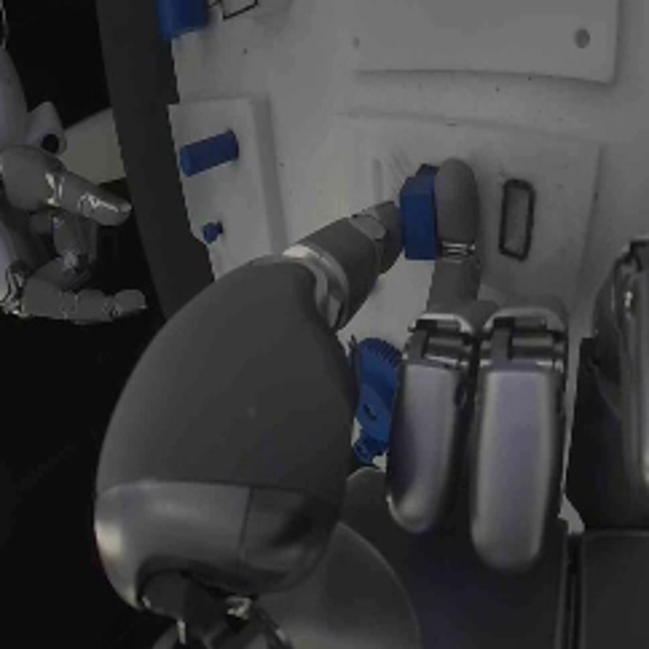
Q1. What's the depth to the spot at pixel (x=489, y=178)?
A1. About 11.5 centimetres

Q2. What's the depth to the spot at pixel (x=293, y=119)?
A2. About 19.1 centimetres

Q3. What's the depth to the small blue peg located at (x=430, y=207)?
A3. About 11.7 centimetres

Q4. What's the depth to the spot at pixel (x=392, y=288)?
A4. About 18.6 centimetres

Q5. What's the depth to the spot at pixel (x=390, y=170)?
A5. About 14.7 centimetres

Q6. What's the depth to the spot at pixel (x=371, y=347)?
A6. About 20.7 centimetres

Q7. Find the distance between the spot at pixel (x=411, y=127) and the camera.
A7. About 12.9 centimetres

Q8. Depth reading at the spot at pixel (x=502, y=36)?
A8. About 9.0 centimetres

